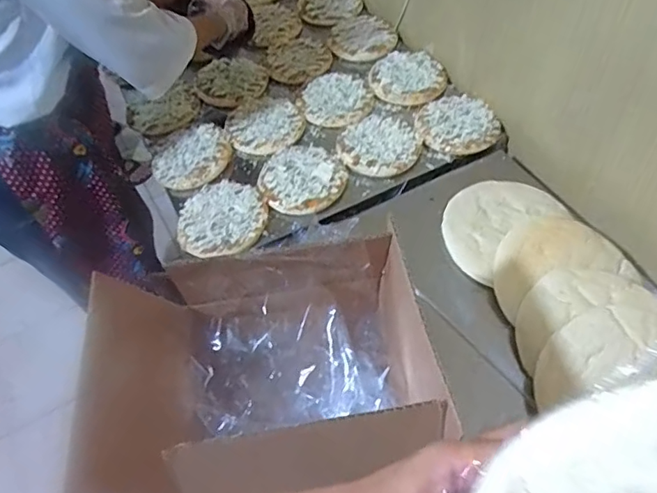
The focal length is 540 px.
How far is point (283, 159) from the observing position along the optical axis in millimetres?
938

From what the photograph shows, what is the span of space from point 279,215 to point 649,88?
55.7 cm

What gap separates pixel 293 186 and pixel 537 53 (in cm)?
44.6

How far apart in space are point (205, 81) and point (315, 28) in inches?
11.92

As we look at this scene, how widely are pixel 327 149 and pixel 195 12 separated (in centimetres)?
34.8

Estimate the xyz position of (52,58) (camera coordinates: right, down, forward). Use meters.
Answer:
(-0.379, -0.259, 0.734)

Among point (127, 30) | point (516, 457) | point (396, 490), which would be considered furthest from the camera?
point (127, 30)

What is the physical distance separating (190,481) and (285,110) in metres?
0.78

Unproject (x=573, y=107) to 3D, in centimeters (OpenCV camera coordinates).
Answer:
(37.6, -21.3, 82.7)

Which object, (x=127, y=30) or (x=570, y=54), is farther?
(x=570, y=54)

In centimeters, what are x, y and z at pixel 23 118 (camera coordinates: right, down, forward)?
(-42.1, -17.7, 73.8)

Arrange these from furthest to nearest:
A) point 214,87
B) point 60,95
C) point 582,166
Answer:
1. point 214,87
2. point 582,166
3. point 60,95

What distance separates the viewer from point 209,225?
87.1 cm

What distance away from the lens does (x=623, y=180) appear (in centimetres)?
79.9

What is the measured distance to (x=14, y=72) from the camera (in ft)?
2.33

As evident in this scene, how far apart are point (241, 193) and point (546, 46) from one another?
53.8 centimetres

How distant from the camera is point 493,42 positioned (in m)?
0.95

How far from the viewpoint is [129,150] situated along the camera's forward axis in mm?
1947

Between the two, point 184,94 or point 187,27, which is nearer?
point 187,27

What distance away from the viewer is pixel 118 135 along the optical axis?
193.8cm

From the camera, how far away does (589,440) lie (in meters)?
0.20

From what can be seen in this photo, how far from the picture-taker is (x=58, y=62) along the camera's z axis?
0.74 meters

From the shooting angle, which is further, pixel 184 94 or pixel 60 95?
pixel 184 94
